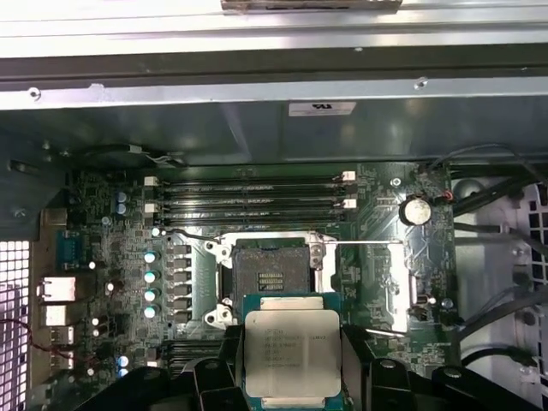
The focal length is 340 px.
- am i right that the cpu near x=291, y=351 is further from camera than pixel x=159, y=300
- no
- am i right that pixel x=373, y=130 is further from camera than pixel x=226, y=209
- no
- Distance, the cpu near x=291, y=351 to pixel x=373, y=130? I need it in inches. Tell me briefly.
- Somewhere around 5.0 in.
- I'd like the distance from the camera to pixel x=182, y=343. I need it in inches. Tell me briefly.
- Estimated at 10.1 in.
- How far away does pixel x=275, y=265 sit from the point where this was shot? I need it in inches. Tell me briefly.
- Approximately 10.2 in.
- I'd like the distance from the camera to pixel x=49, y=341. I need it in inches. Tell me briefly.
- About 9.5 in.
- Guess how far pixel x=492, y=300 is from the lens. I need it in inches. Tell me briefly.
- About 10.5 in.
